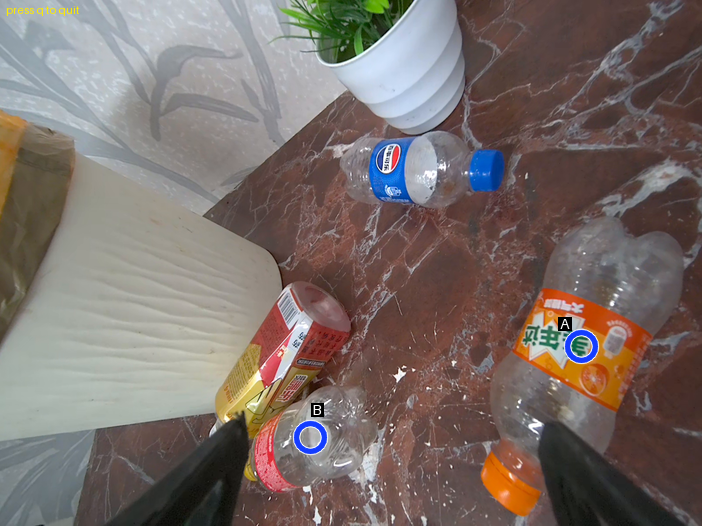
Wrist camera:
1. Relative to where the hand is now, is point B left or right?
My answer: left.
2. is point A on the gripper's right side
Yep.
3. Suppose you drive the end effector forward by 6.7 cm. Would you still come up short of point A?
Nope.
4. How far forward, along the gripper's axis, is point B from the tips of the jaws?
About 7.9 cm along the axis.
